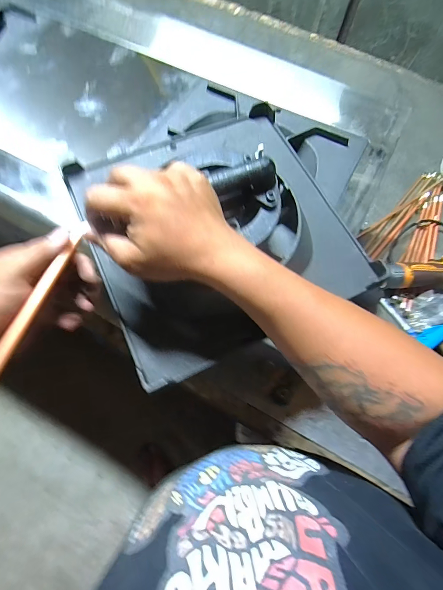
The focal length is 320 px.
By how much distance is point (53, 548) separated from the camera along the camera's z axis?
44.23 inches

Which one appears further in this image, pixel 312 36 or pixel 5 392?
pixel 5 392

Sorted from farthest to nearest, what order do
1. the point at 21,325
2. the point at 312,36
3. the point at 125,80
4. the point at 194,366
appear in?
the point at 312,36, the point at 125,80, the point at 194,366, the point at 21,325

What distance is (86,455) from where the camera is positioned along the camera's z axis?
49.01 inches

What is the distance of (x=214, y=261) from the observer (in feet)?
0.837

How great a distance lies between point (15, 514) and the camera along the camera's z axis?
1142 mm

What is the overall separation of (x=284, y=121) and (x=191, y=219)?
35.2cm

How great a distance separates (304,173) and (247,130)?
0.104 metres

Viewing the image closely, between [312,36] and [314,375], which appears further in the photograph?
[312,36]

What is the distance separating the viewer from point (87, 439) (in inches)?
49.77

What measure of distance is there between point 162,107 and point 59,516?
1385mm

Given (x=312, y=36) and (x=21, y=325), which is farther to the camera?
(x=312, y=36)

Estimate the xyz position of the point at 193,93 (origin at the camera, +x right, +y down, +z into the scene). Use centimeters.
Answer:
(-4.7, -33.1, 52.3)

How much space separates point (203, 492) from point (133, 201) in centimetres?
27.9

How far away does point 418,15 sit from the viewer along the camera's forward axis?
1.431 meters

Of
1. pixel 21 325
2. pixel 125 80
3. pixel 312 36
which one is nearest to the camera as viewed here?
pixel 21 325

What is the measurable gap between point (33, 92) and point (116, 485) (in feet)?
4.181

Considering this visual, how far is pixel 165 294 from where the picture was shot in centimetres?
35.4

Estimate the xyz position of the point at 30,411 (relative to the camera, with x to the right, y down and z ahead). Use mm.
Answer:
(-755, 459, 1246)

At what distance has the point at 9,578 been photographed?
1.067 m

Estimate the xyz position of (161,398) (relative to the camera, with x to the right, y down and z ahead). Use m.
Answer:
(-0.246, 0.422, 1.294)

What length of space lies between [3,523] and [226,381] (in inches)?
45.17

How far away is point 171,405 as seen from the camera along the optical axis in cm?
128.5
